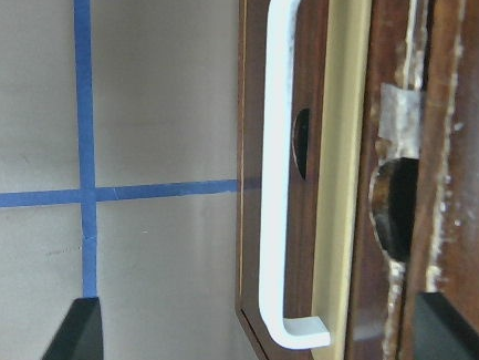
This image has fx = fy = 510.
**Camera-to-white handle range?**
23.0cm.

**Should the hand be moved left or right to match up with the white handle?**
Right.

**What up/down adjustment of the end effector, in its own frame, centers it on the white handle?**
Down 4.5cm.

